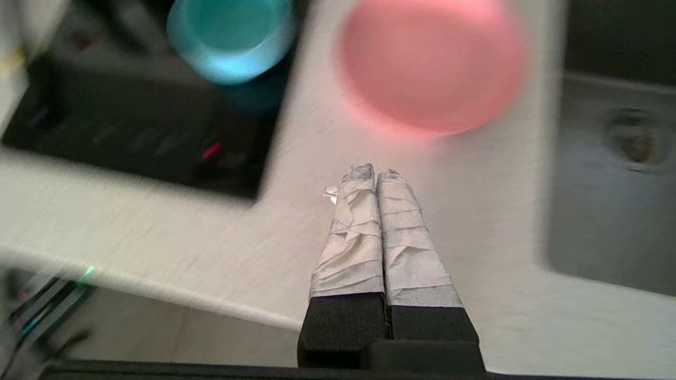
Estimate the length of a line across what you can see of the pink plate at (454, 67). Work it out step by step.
True size ~ 19.3 cm
Edge pixels: (339, 67), (524, 67)
Apparent size = 524 - 339 = 185 px
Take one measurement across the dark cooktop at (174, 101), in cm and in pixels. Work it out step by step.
True size ~ 29.2 cm
Edge pixels: (30, 64), (275, 128)
Apparent size = sqrt((275 - 30)**2 + (128 - 64)**2) = 253 px
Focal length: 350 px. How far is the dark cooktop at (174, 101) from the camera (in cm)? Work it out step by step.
Distance from the camera = focal length * true size / apparent size = 350 * 29.2 / 253 = 40.4 cm
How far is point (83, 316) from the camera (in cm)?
114.9
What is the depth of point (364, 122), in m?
0.381
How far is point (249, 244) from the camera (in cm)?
33.4
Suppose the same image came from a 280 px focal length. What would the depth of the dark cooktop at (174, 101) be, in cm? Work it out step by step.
Distance from the camera = focal length * true size / apparent size = 280 * 29.2 / 253 = 32.3 cm
